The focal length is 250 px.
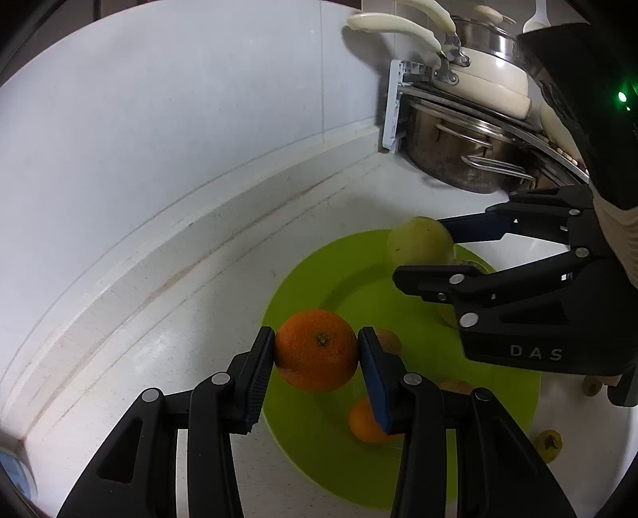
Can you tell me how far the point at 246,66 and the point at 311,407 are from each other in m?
0.276

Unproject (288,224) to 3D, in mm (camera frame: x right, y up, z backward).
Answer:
(-30, 49, -259)

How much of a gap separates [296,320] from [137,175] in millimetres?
170

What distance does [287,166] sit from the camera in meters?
0.257

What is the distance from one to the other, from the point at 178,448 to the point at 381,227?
0.910 feet

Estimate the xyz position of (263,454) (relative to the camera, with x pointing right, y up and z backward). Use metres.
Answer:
(-0.034, -0.119, -0.122)

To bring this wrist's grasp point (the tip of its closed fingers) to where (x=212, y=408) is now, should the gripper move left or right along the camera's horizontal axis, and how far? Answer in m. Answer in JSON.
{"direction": "left", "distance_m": 0.030}

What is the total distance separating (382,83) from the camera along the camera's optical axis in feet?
1.008

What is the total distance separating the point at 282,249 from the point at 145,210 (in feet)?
0.444

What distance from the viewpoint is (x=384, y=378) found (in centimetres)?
7.5

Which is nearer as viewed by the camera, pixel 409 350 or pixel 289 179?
pixel 409 350

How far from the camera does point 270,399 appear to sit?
5.08 inches

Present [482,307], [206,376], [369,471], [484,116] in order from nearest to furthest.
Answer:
[482,307] → [369,471] → [206,376] → [484,116]

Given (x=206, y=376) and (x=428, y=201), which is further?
(x=428, y=201)

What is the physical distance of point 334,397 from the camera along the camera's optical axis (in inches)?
5.55

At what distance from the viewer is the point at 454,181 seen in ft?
1.019

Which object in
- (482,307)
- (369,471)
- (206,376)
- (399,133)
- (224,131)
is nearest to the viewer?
(482,307)

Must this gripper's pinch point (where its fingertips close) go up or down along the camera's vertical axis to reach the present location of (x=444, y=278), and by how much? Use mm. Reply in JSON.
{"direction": "up", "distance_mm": 30}

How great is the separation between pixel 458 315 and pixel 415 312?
102mm

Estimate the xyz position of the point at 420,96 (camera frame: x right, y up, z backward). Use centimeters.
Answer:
(14.8, 24.8, -26.2)

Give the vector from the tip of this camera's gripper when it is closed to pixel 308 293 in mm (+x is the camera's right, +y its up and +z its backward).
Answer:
(-6, 17, -51)

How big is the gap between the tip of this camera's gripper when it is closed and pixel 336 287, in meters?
0.065

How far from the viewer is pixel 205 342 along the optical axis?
0.174 meters

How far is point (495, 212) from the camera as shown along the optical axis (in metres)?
0.120

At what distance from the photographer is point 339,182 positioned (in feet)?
1.030

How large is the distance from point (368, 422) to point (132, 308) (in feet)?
0.717

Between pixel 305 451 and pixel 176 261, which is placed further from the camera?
pixel 176 261
